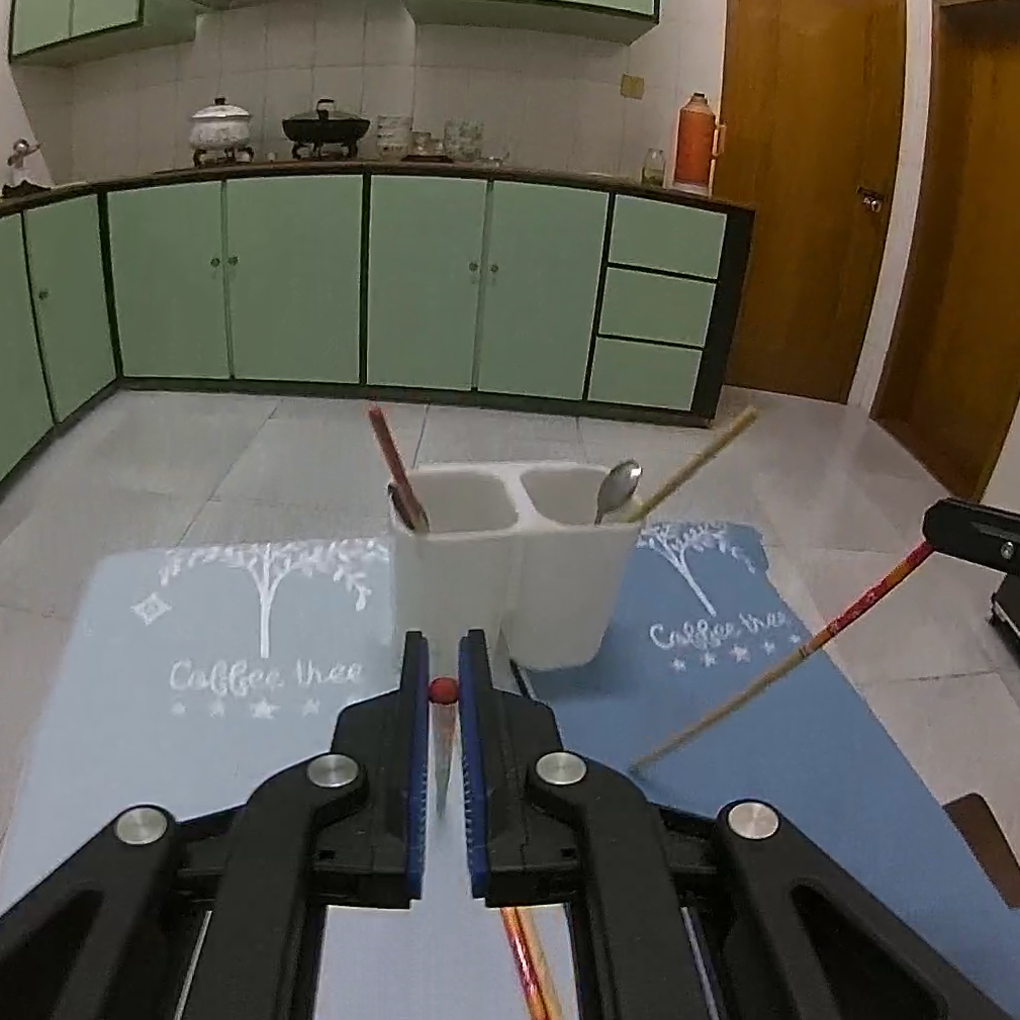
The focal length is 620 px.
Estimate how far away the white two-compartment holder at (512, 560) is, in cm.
36.7
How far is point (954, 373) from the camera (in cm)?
187.6
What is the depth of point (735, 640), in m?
0.433
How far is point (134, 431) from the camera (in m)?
1.788
